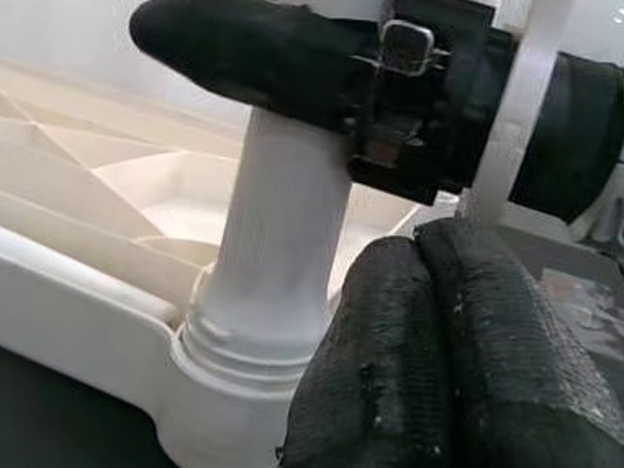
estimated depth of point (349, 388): 64 millimeters
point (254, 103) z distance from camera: 201 millimeters
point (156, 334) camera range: 252 millimeters
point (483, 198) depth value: 188 millimeters
